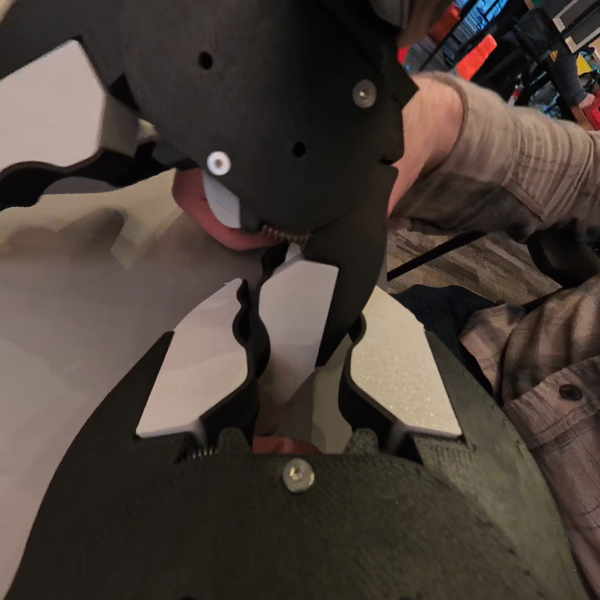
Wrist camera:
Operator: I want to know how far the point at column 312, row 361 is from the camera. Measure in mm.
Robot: About 97 millimetres.
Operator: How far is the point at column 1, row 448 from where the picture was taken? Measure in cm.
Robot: About 9 centimetres from the camera.
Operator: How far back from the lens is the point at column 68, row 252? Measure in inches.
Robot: The depth is 5 inches.
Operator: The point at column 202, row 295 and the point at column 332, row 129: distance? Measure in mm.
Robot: Approximately 108 millimetres.
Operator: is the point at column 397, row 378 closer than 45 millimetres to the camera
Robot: Nope.
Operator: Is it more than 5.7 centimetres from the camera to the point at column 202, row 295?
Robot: Yep.
